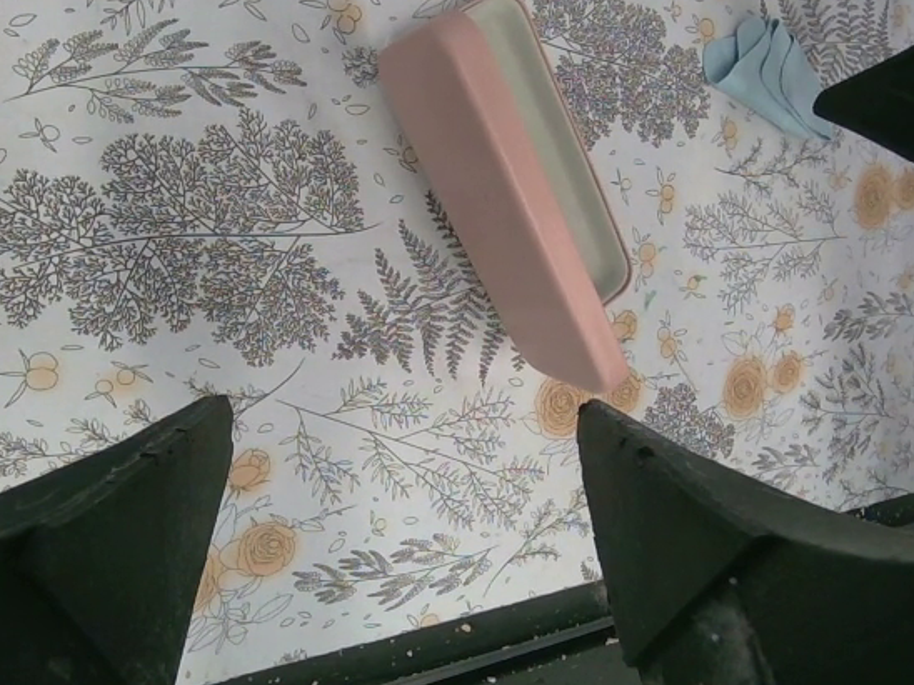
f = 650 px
Tell me whether the small light blue cloth @ (x=761, y=67) is left or right of the end effector.
a) right
b) left
a) right
Still short of the pink case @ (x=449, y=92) after the jaws advance 10 cm straight ahead?
a) Yes
b) No
a) Yes
How far away along the pointing direction is the small light blue cloth @ (x=761, y=67) from the gripper fingertips?
a) 15 cm
b) 7 cm
c) 29 cm
d) 58 cm
c) 29 cm
